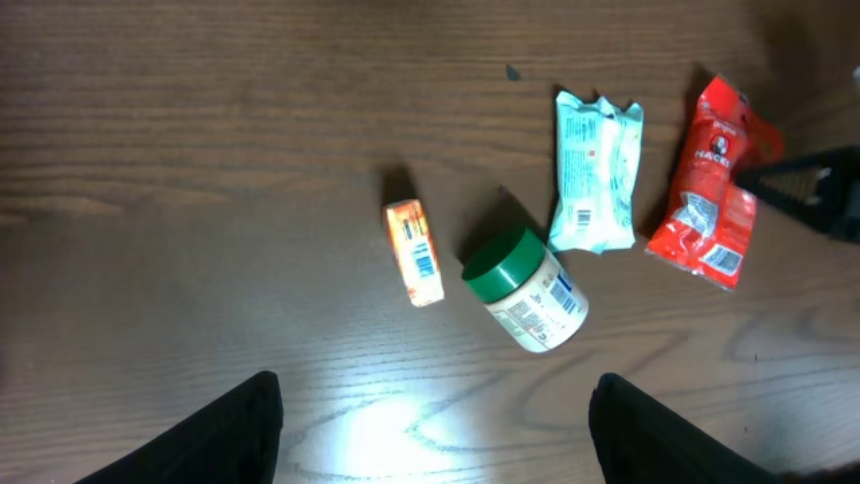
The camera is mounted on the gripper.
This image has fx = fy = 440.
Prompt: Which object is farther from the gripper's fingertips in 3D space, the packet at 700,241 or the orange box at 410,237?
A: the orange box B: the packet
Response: B

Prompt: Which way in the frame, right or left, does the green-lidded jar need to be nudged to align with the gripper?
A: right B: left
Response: B

